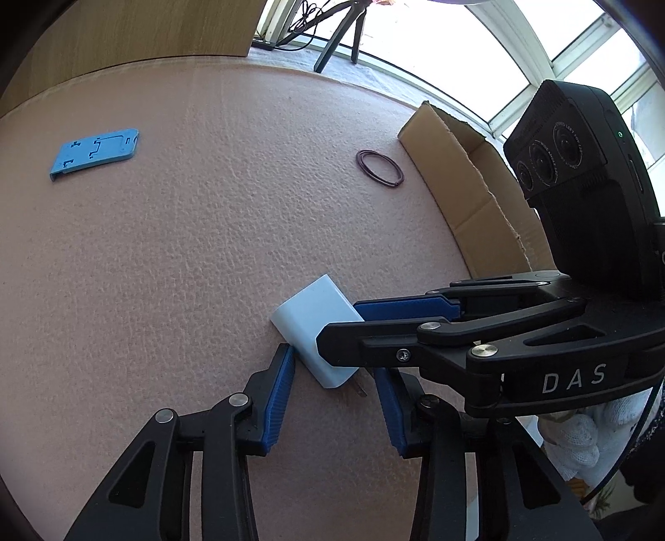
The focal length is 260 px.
Report the depth value at pixel <424, 145>. I need it in cm. Format: JSON
Answer:
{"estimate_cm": 24.3}
What distance is pixel <185, 377> from the camera at (cm)? Format: JSON
Answer:
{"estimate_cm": 9.9}
In terms of distance to the camera, which is greater: pixel <140, 408> or pixel <297, 86>? Format: JSON
Answer:
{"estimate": "pixel <297, 86>"}
I want to know how far pixel <304, 408> is from the camera. I need it in cm. Format: JSON
Answer:
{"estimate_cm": 11.7}
Is the camera more than 7.2 cm away from pixel <153, 280>? Format: JSON
Answer:
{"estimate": true}
What's the distance to pixel <323, 155> from the camera position (cm)? Format: JSON
Answer:
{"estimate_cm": 20.1}
Taking depth into account, what's the distance between pixel <140, 408> and pixel <323, 155> (cm)? Format: JSON
Answer:
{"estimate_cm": 22.1}
